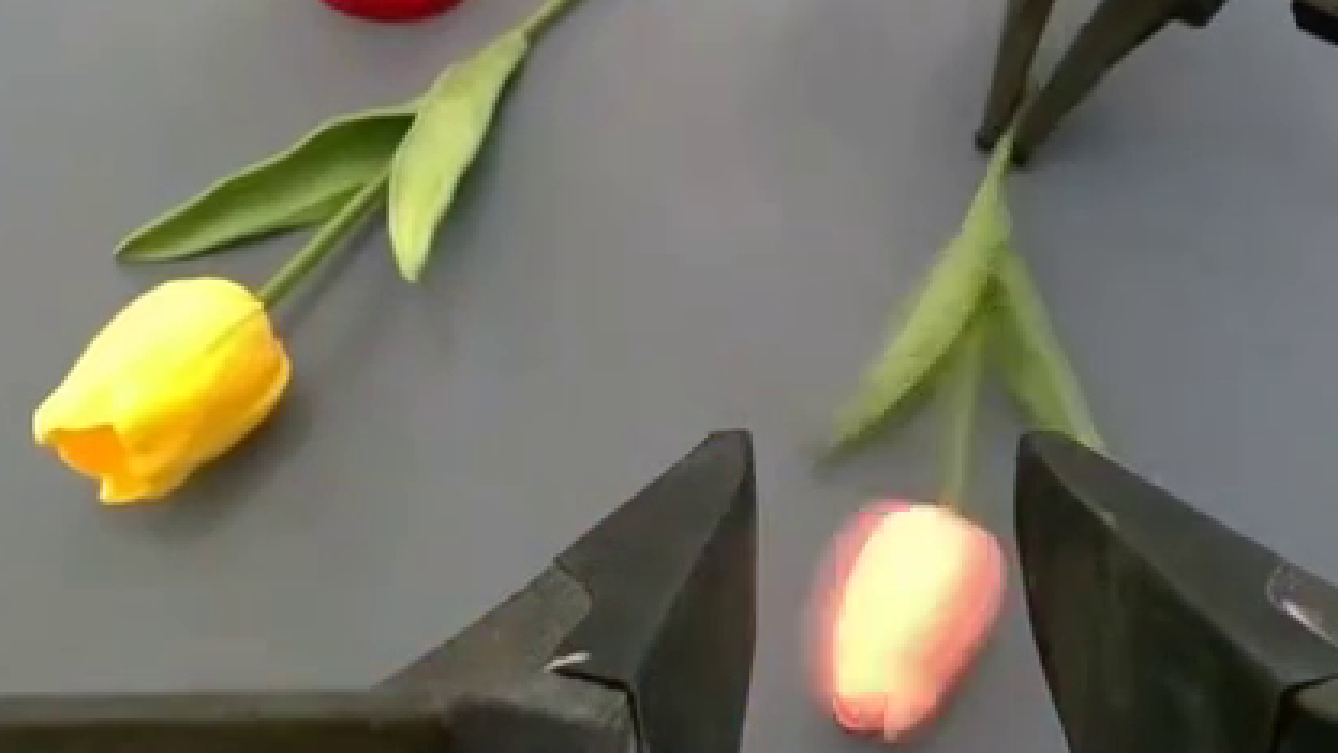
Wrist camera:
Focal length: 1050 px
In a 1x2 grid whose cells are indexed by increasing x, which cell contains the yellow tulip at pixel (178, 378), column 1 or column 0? column 0
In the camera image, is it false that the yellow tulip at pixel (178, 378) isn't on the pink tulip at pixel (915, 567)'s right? no
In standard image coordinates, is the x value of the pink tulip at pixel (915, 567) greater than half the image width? yes
